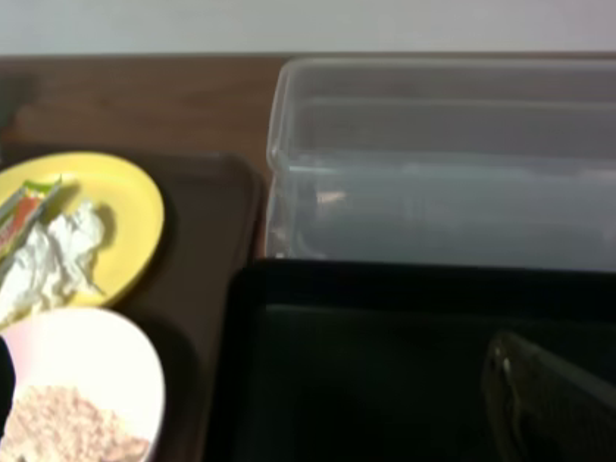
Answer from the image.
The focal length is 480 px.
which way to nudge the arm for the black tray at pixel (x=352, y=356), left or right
right
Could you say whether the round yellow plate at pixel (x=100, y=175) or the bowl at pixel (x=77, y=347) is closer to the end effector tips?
the bowl
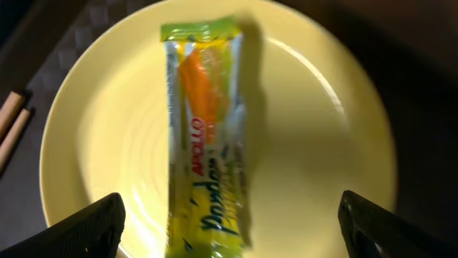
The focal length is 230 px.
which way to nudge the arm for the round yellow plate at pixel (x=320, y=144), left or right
right
